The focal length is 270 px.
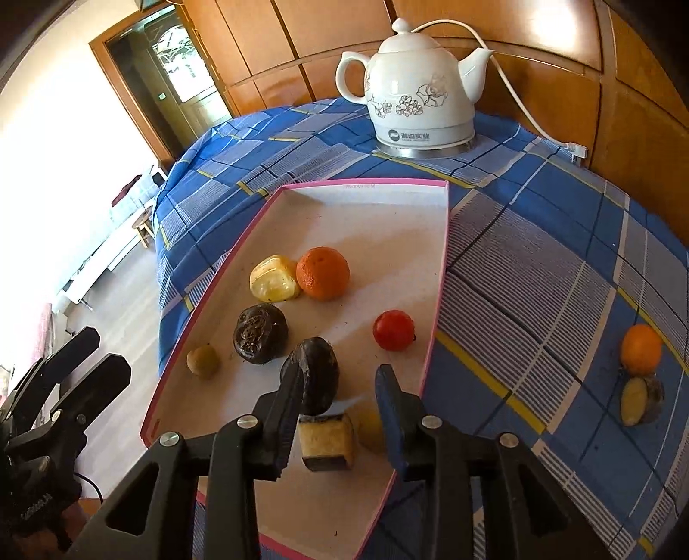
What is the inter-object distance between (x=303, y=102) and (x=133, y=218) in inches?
70.36

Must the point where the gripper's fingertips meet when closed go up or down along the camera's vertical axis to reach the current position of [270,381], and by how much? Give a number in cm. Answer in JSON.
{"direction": "down", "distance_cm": 2.2}

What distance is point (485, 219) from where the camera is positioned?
21.1 centimetres

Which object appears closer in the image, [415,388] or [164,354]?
[415,388]

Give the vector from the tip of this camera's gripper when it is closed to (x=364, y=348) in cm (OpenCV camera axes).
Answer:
(1.6, -0.4, 4.8)

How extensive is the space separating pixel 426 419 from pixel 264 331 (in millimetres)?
131

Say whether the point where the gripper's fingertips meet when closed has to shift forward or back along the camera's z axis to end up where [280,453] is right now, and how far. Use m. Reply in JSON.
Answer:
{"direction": "back", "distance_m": 0.060}

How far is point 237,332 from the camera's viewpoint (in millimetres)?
186

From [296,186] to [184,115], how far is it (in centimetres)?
439.7

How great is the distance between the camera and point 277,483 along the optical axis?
0.139 m

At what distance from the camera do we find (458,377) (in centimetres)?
15.1

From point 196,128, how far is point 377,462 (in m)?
4.646

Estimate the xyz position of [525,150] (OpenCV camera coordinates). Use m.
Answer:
(0.266, -0.215, 0.262)

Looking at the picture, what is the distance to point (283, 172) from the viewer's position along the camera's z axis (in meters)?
0.361

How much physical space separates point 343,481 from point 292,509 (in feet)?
0.131

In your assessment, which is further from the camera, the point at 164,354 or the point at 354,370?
the point at 164,354

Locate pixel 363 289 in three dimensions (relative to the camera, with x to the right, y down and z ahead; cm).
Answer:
(1.9, -0.9, 20.4)

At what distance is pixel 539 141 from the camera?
26.9cm

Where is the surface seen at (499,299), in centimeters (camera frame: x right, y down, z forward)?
(11.9, -0.2, 17.0)

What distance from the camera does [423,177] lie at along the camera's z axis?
0.270 metres

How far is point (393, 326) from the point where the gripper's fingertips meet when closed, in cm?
4.7

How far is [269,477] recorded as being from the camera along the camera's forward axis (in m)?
0.061

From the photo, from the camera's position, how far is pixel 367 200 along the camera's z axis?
257mm

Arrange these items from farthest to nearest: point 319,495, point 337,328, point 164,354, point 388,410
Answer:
point 164,354
point 337,328
point 319,495
point 388,410

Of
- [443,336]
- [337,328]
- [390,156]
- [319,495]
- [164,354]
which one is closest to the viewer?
[319,495]

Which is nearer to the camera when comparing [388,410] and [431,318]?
[388,410]

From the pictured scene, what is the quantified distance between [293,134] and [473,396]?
577mm
